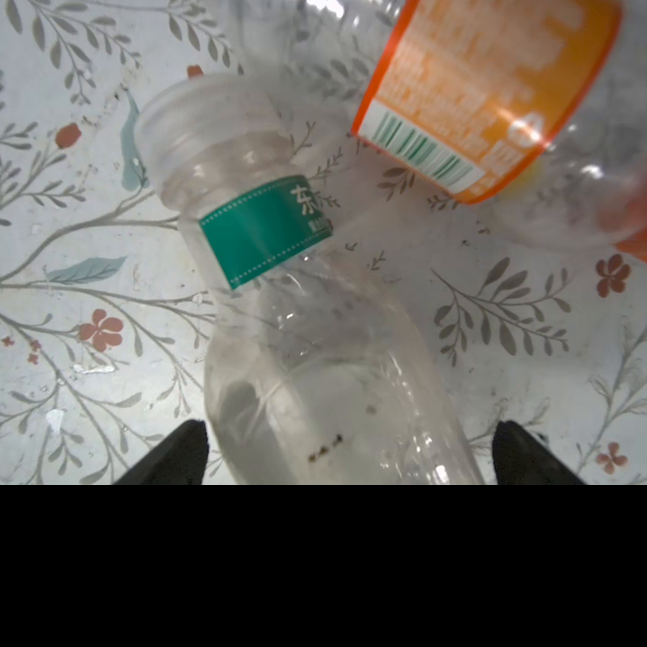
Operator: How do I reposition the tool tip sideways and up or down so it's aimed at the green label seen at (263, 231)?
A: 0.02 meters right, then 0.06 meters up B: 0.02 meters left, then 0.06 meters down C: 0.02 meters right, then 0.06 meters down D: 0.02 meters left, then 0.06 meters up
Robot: D
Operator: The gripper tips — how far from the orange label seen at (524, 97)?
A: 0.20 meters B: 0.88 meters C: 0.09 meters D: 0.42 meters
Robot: C
